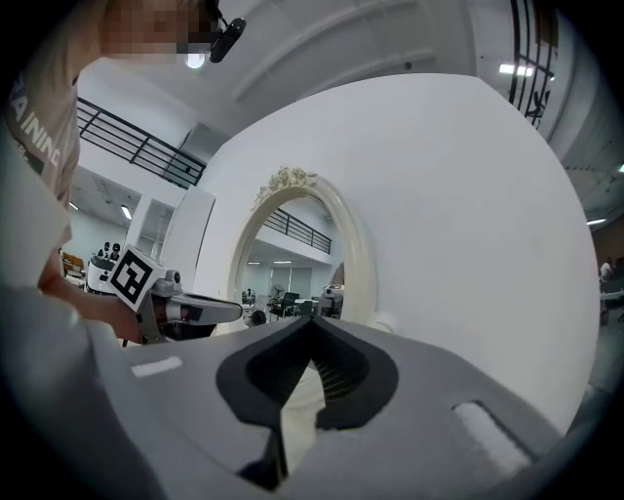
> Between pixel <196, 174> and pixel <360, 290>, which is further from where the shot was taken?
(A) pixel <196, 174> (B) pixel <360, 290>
A
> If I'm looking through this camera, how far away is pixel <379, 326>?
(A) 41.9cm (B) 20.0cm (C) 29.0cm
B
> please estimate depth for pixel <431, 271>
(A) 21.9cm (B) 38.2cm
A
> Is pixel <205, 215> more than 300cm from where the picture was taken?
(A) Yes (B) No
B
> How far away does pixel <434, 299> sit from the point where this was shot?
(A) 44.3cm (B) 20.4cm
B
